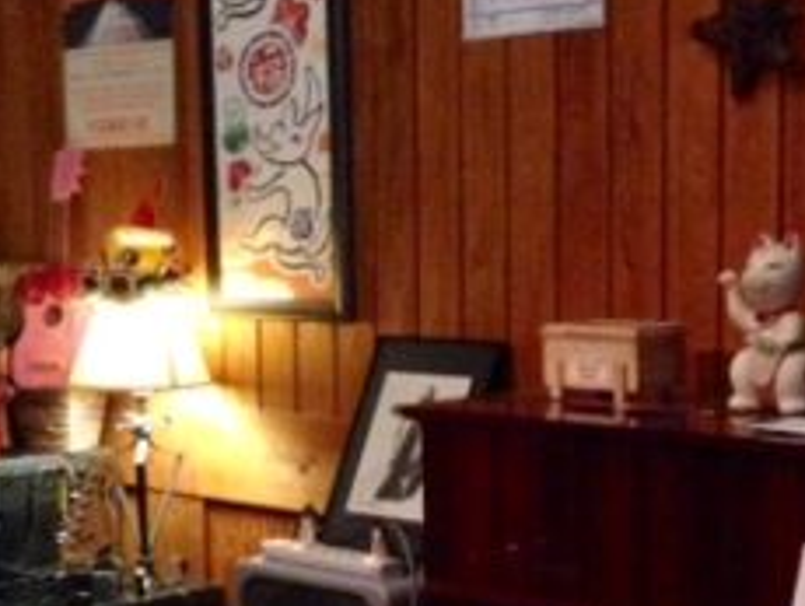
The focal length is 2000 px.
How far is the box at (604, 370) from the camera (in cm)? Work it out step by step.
Endpoints: (541, 367), (685, 363)
True size ≈ 19.5 cm
Apparent size = sqrt((685 - 541)^2 + (367 - 363)^2) = 144 px
Distance = focal length * true size / apparent size = 2000 * 19.5 / 144 = 270.8 cm
